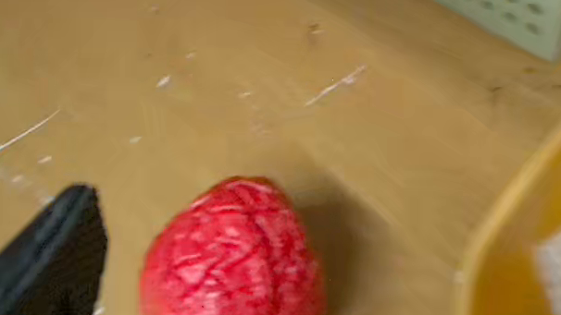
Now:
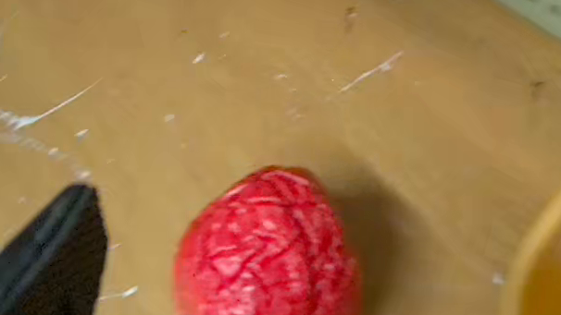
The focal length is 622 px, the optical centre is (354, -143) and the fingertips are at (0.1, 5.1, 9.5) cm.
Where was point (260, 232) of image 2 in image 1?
[223, 239]
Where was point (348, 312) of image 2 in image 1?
[311, 314]
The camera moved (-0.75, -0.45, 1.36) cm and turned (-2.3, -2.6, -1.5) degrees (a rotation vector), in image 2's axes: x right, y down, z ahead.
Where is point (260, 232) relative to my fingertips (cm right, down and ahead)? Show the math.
Same point in image 1: (223, 239)
Lens distortion: small
Corrected for the turn = (223, 239) rotated by (2.3, 2.6, 1.5) degrees = (246, 199)
Shift in y = 199 - 232 = -33 px
Pixels from centre = 199 - (-143) = 342 px
Depth = (focal length × move down - pixels from centre × move ahead) / shift = (622 × (-0.45) - 342 × 1.36) / (-33) = (-279.9 - 465.12) / (-33) = -745.02 / (-33) = 22.6 cm
Right of the camera ≈ -3.5 cm
Down from the camera ≈ 12.8 cm
From the fingertips = (right, down, depth) - fingertips = (-3.5, 12.8, 22.6) - (0.1, 5.1, 9.5) = (-3.6, 7.7, 13.1) cm
Between the fingers? no
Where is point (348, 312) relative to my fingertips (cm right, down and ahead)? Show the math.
Same point in image 1: (311, 314)
Lens distortion: small
Corrected for the turn = (311, 314) rotated by (2.3, 2.6, 1.5) degrees = (329, 275)
Shift in y = 275 - 312 = -37 px
Pixels from centre = 275 - (-143) = 418 px
Depth = (focal length × move down - pixels from centre × move ahead) / shift = (622 × (-0.45) - 418 × 1.36) / (-37) = (-279.9 - 568.48) / (-37) = -848.38 / (-37) = 22.9 cm
Right of the camera ≈ -0.3 cm
Down from the camera ≈ 15.7 cm
From the fingertips = (right, down, depth) - fingertips = (-0.3, 15.7, 22.9) - (0.1, 5.1, 9.5) = (-0.4, 10.6, 13.4) cm
Between the fingers? no
